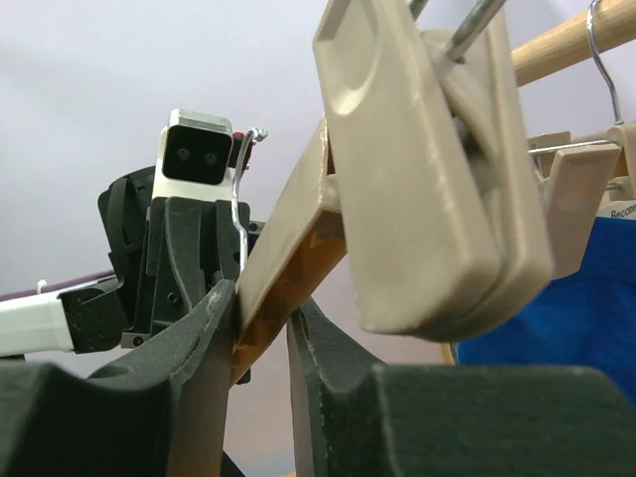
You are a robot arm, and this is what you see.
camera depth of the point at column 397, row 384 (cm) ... 3.3
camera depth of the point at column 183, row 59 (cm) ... 70.6
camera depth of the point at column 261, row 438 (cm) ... 78.4
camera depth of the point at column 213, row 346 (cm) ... 9.3
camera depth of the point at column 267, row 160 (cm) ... 74.7
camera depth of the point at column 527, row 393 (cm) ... 3.4
